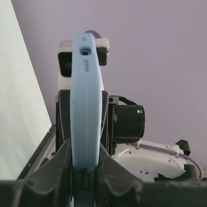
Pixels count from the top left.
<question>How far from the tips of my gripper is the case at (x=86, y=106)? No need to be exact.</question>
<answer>3 in</answer>
